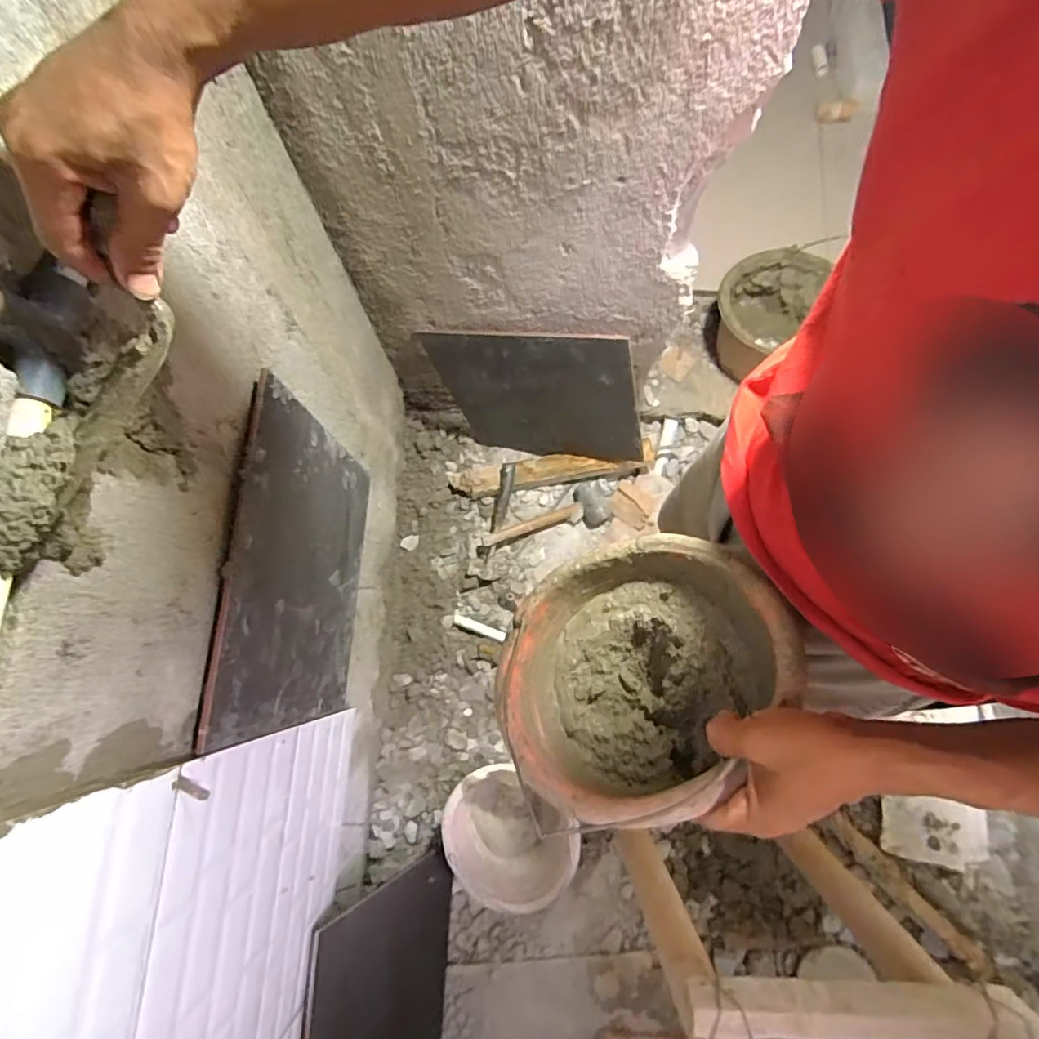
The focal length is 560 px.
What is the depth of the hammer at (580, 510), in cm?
131.8
